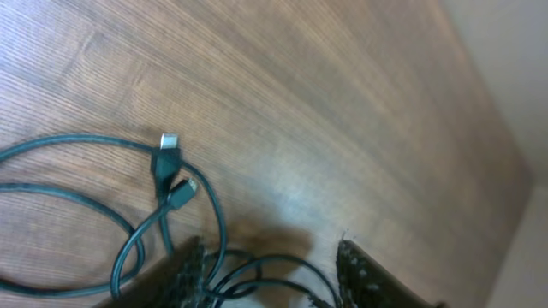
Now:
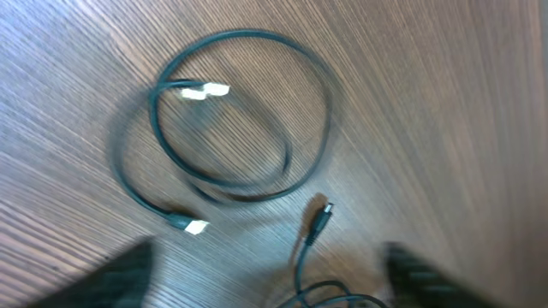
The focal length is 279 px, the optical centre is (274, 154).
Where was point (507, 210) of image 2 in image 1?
[434, 105]
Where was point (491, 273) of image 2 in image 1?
[449, 184]
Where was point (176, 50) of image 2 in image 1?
out of view
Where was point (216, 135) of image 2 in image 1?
out of view
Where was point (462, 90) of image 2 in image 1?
out of view
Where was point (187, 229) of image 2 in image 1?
out of view
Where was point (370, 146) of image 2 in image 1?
[187, 59]
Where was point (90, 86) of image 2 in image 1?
out of view
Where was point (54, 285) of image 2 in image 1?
out of view
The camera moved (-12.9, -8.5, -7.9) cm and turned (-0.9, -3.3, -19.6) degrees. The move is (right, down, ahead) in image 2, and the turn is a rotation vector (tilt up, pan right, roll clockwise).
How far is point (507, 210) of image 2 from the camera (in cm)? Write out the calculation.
Match in image 1: (434, 105)
Lens distortion: small
Corrected for the turn = (434, 105) rotated by (0.9, 3.3, 19.6) degrees = (464, 160)
Shift in y = 160 - 210 = -50 px
Pixels from centre = 160 - 154 = 6 px
Depth = (focal length * move down - pixels from centre * move ahead) / shift = (279 * (-8.5) - 6 * (-7.9)) / (-50) = (-2371.5 - (-47.4)) / (-50) = -2324.1 / (-50) = 46.5 cm
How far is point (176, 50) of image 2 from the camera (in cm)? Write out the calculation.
Match in image 1: out of view, so can't triangulate
Depth: about 19.4 cm
